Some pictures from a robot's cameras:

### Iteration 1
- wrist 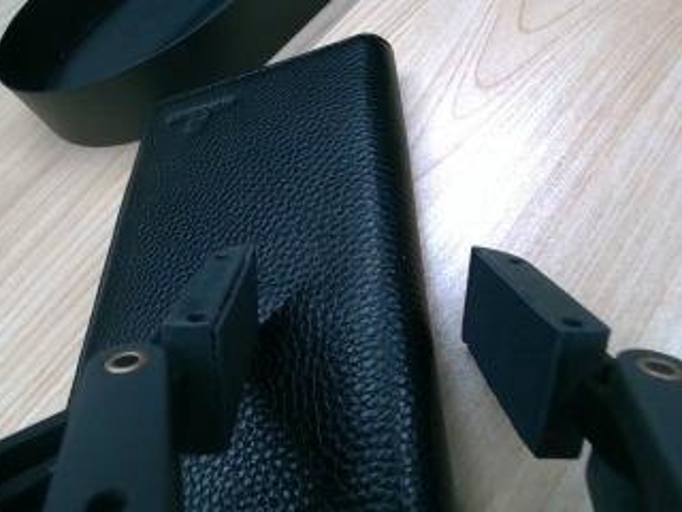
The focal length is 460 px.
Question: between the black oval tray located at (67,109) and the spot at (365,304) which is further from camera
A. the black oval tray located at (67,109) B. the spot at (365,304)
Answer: A


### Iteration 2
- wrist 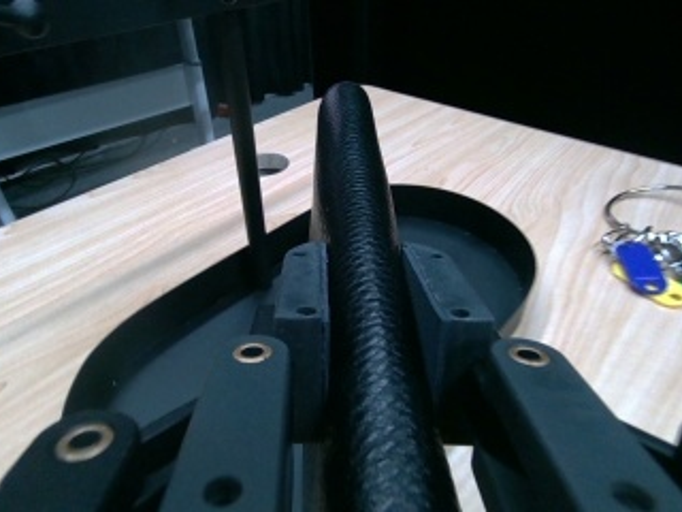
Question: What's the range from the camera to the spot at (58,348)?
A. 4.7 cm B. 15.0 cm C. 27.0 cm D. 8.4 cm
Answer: C

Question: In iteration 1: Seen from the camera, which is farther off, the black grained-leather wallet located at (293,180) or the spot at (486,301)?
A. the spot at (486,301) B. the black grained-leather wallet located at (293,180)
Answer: B


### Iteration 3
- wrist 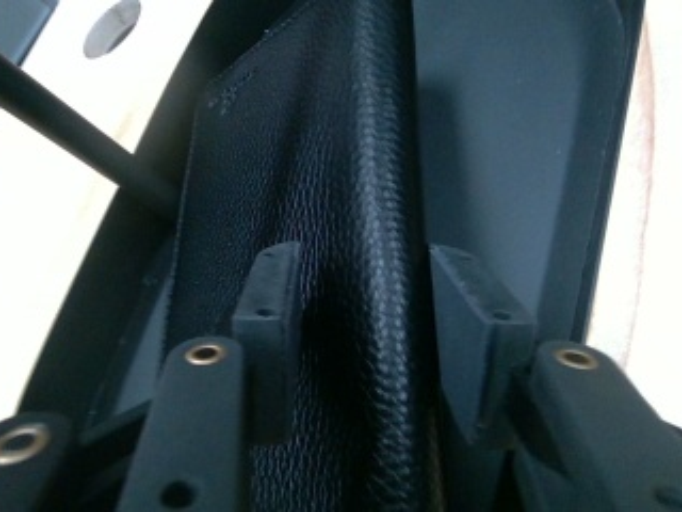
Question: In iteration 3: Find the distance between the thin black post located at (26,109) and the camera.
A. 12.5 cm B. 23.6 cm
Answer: A

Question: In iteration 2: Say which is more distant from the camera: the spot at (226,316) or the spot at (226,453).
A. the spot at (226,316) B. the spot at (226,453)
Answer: A

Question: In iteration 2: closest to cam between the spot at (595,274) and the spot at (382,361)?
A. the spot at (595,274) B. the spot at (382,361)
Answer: B

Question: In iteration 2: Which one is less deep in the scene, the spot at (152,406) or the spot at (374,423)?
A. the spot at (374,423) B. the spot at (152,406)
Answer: A

